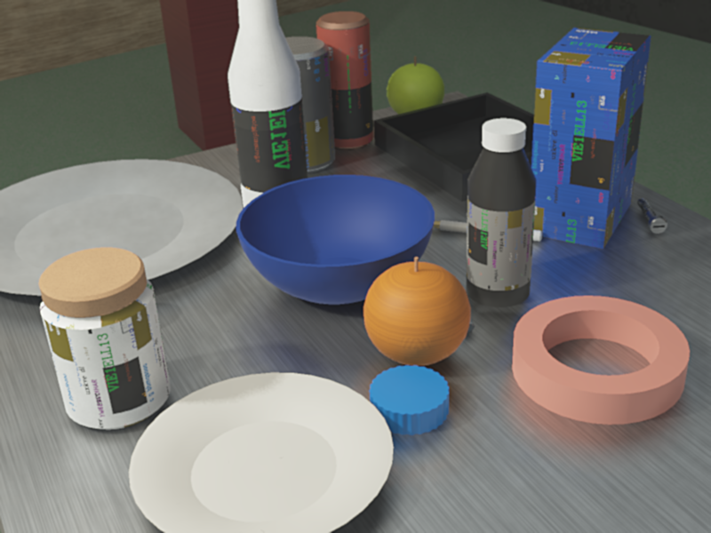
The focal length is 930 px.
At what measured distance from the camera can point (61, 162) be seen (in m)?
2.657

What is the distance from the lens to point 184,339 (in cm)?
68.8

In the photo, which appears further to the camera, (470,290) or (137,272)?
(470,290)

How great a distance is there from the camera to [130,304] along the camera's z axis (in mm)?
570

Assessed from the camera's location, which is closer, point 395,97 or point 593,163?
point 593,163

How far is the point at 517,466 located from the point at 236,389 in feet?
0.612

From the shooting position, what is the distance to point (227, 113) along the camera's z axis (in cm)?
262.0

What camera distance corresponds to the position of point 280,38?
2.490ft

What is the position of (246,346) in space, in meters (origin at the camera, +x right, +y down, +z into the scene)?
(-0.079, 0.058, 0.677)

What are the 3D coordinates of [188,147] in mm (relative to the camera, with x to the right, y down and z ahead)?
(-484, -344, 2706)

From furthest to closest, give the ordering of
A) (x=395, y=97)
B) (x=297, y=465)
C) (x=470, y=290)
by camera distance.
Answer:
1. (x=395, y=97)
2. (x=470, y=290)
3. (x=297, y=465)

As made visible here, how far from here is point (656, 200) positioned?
2.786ft

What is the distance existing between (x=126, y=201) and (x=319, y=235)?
0.216 metres

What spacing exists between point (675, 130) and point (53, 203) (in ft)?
7.107

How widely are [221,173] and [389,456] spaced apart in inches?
18.66

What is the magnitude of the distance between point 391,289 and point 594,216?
23.3cm

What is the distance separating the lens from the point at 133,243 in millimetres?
813

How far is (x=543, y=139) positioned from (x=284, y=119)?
213 millimetres

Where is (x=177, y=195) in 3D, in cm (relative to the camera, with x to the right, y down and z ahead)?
(-16.9, -6.7, 88.6)

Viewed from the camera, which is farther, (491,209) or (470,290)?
(470,290)

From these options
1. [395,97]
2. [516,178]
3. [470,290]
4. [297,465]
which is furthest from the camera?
[395,97]

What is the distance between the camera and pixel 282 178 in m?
0.800

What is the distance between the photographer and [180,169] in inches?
36.26
